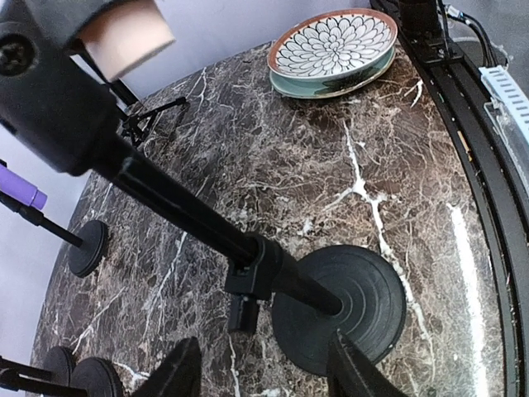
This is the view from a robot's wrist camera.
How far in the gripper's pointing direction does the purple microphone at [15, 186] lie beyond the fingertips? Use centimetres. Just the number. 21
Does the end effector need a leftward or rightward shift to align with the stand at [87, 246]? left
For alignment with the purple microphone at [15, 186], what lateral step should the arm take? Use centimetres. 33 left
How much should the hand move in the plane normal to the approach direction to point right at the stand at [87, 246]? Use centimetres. 29 left, then 15 down
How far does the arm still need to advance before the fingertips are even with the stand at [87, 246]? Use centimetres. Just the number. 29
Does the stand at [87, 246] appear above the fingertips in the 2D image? yes
